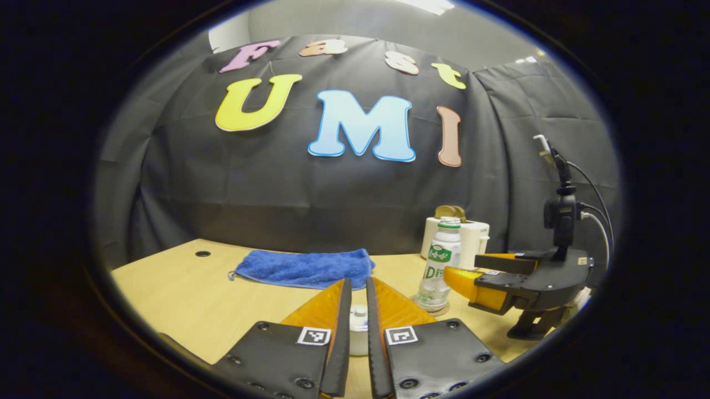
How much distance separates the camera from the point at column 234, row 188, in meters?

0.509

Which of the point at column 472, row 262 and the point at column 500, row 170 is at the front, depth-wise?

point at column 472, row 262

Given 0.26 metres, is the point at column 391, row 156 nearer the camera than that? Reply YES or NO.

NO

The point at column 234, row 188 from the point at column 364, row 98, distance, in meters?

0.629

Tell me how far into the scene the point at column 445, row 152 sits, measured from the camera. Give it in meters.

0.674

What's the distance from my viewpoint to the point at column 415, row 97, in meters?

0.646

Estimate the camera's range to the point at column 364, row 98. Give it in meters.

0.606

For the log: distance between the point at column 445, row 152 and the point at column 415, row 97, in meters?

0.325

